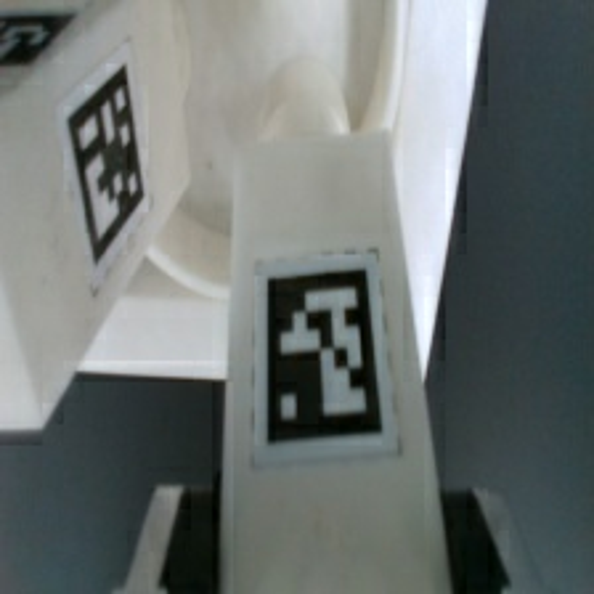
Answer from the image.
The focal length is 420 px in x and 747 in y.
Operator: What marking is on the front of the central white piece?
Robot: A black-and-white blocky square pattern
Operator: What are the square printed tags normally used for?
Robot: Visual tracking and identification
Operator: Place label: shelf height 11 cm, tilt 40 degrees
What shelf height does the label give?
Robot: The label gives a shelf height of 11 cm.
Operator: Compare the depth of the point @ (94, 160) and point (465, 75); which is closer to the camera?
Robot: The point @ (94, 160).
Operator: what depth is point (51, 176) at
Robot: ~3.3 in.
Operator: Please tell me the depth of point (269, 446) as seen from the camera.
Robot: ~2.8 in.
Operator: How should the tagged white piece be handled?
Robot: Grip its sides, keeping the tag uncovered
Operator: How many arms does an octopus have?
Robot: Eight
